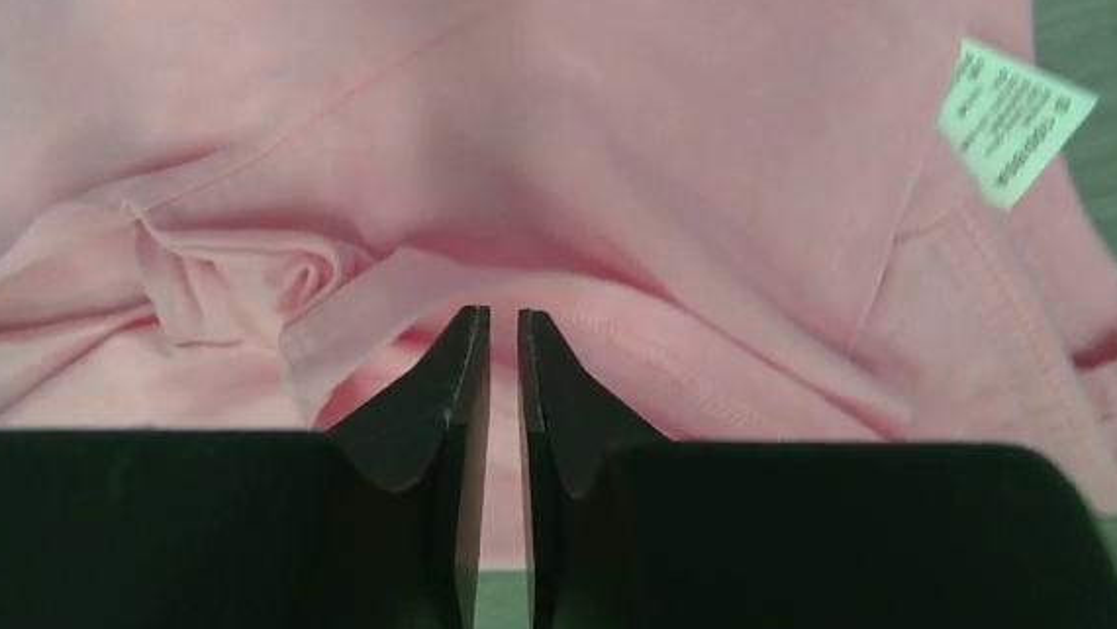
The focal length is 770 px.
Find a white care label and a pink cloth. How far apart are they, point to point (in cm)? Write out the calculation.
White care label: at (1016, 118), depth ≈ 17.1 cm
Pink cloth: at (571, 4), depth ≈ 18.4 cm
Offset in the image plane ≈ 10.4 cm
Depth offset = 18.4 - 17.1 = 1.3 cm
Straight-line distance = √(offset in the image plane² + depth offset²) = √(10.4² + 1.3²) = 10.5 cm
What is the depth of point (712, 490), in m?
0.03
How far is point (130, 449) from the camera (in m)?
0.04
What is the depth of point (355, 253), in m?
0.20
